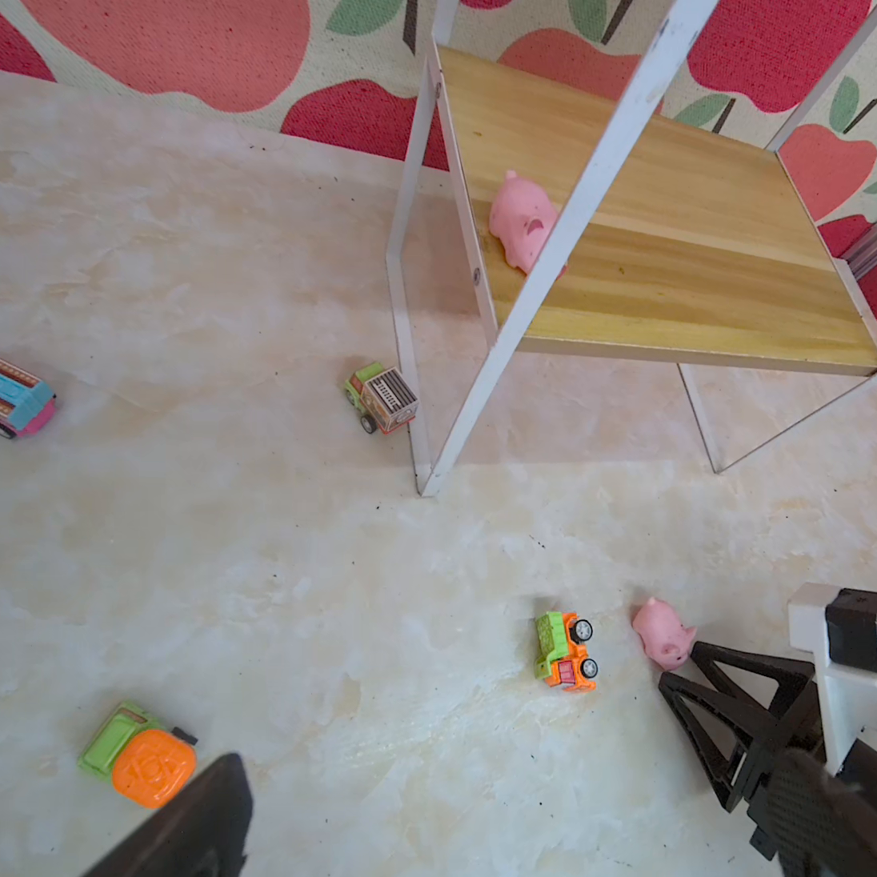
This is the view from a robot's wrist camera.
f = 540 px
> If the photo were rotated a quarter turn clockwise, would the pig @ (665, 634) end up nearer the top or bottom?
bottom
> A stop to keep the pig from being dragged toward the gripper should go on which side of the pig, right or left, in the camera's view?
left
